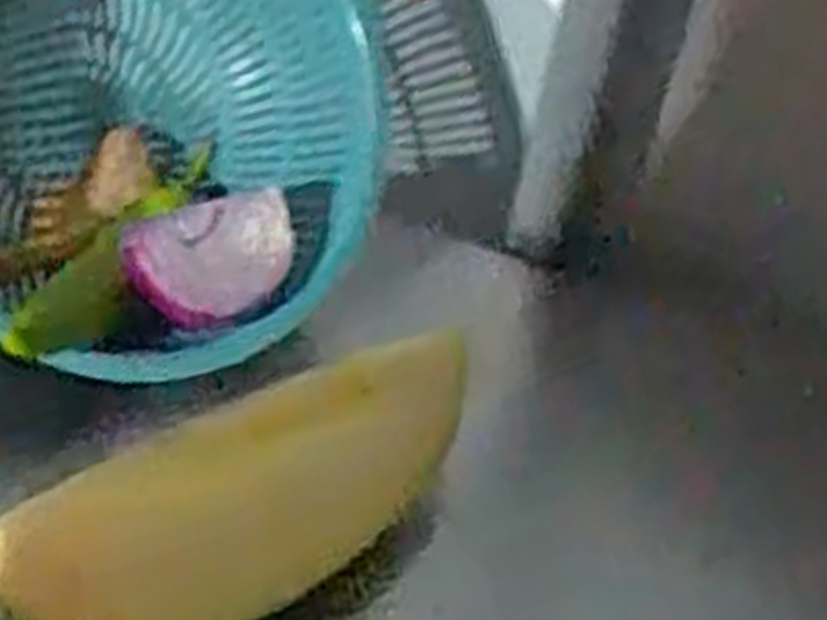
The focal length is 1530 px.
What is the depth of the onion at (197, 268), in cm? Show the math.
Endpoints: (129, 285), (295, 233)
Physical span ≈ 8.5 cm
Apparent span = √((295 − 129)² + (285 − 233)²) = 174 px
Distance from the camera = focal length × physical span ÷ apparent span = 1530 × 8.5 ÷ 174 = 74.7 cm
